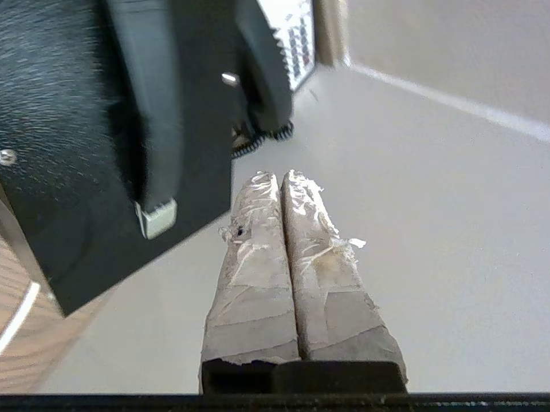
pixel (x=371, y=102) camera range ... 527 mm
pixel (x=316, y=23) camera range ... 510 mm
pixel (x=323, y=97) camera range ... 557 mm
